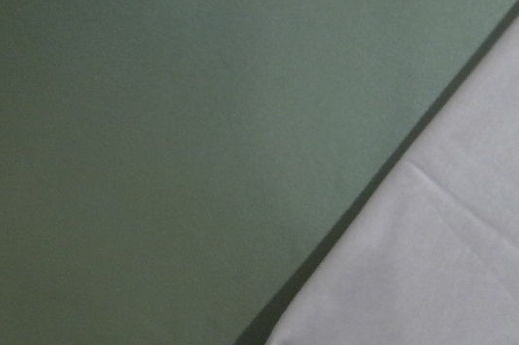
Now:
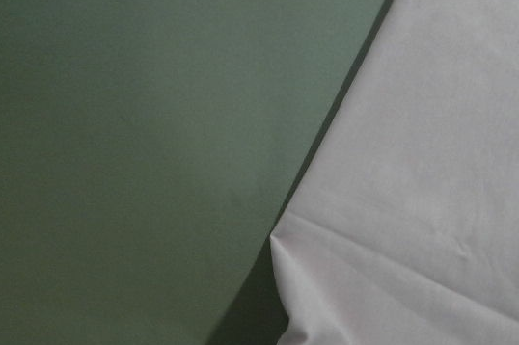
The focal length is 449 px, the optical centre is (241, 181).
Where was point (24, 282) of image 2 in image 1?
[71, 236]
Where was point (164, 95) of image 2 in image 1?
[273, 47]
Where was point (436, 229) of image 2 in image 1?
out of view
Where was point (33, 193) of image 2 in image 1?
[100, 133]
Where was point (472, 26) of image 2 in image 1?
out of view
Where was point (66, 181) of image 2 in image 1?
[140, 127]
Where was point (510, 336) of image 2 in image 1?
out of view
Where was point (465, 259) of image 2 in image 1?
out of view
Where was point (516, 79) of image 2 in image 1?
out of view
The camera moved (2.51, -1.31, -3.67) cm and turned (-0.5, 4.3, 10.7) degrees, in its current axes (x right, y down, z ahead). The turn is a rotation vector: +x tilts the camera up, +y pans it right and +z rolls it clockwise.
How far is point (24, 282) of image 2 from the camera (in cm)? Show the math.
In image 1: (71, 236)
Lens distortion: small
Without the rotation = (71, 236) rotated by (0.5, -4.3, -10.7) degrees = (45, 268)
Shift in x = 45 - 24 = 21 px
Pixels from centre = 45 - 241 = -196 px
Depth = (focal length · move right - pixels from centre · move ahead) / shift = (449 · 2.51 - (-196) · (-3.67)) / 21 = (1126.99 - 719.32) / 21 = 407.67 / 21 = 19.4 cm
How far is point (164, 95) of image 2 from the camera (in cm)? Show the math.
In image 1: (273, 47)
Lens distortion: small
Without the rotation = (273, 47) rotated by (0.5, -4.3, -10.7) degrees = (214, 42)
Shift in y = 42 - 95 = -53 px
Pixels from centre = 42 - 181 = -139 px
Depth = (focal length · move down - pixels from centre · move ahead) / shift = (449 · (-1.31) - (-139) · (-3.67)) / (-53) = (-588.19 - 510.13) / (-53) = -1098.32 / (-53) = 20.7 cm
